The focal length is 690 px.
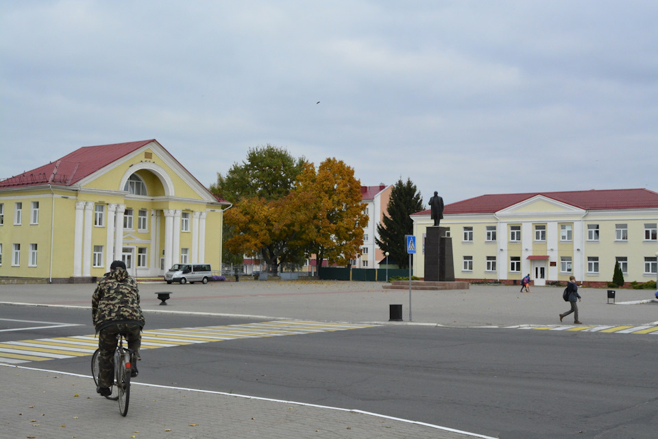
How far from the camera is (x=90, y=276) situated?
57375mm

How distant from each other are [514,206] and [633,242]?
486 inches

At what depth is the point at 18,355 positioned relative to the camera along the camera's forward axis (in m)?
13.7

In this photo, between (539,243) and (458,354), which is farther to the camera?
(539,243)

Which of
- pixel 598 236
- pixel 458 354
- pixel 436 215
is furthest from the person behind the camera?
pixel 598 236

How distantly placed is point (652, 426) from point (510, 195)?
73608mm

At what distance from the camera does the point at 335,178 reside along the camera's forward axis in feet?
254

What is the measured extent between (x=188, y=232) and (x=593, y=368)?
57474 mm

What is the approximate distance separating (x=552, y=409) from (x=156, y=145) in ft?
191

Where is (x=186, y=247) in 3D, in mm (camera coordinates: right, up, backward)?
(-13772, -2688, -66375)

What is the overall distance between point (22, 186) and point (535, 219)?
162 ft

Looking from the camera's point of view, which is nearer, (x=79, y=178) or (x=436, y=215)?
(x=436, y=215)

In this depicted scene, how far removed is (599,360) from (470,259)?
63.9 m

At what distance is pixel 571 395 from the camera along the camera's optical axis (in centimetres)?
967

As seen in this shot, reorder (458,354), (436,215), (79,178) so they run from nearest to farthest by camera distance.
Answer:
(458,354), (436,215), (79,178)

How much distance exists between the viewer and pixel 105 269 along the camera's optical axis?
58.8m

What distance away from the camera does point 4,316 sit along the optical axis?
23734mm

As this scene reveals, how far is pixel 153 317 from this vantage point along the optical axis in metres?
24.2

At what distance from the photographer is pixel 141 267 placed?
215ft

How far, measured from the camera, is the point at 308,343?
1634cm

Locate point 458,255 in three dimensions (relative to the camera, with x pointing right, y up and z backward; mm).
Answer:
(14531, -4026, -76688)

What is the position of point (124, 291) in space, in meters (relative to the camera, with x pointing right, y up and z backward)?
(-2.51, -0.88, -8.40)
